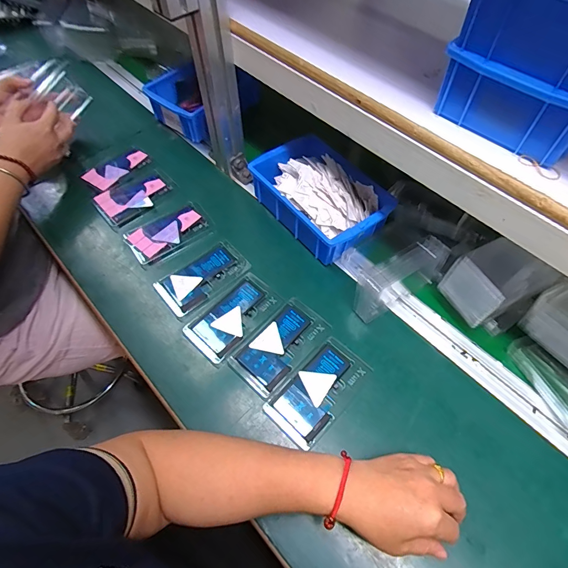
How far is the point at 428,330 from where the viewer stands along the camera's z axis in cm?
50.0

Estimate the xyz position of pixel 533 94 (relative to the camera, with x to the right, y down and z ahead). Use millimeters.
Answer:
(198, -150, 293)

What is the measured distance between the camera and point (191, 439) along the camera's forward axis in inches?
14.89

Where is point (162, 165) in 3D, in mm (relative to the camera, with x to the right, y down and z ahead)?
(-214, -210, 653)

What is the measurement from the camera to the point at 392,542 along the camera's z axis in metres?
0.327

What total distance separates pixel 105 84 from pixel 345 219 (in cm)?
58.4

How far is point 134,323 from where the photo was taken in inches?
19.67

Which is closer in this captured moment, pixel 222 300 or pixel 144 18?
pixel 222 300

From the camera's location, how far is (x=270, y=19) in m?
0.512

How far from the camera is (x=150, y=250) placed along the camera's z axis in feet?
1.833

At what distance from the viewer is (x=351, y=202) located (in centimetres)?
53.3

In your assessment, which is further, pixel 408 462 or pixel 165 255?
pixel 165 255

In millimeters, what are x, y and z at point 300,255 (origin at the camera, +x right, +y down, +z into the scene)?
(26, -43, 571)

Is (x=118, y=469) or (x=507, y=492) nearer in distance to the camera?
(x=118, y=469)

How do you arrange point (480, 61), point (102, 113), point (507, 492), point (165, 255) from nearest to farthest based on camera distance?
point (480, 61) < point (507, 492) < point (165, 255) < point (102, 113)

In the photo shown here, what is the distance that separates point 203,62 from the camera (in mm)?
495

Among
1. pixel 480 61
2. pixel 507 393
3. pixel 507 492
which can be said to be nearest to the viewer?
pixel 480 61

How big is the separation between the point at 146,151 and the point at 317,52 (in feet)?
1.144

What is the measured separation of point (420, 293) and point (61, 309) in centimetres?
63.4

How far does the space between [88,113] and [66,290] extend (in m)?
0.336

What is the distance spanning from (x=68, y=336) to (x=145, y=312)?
0.905ft

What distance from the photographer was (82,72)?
0.716 meters

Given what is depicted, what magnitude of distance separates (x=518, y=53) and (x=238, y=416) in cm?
43.7
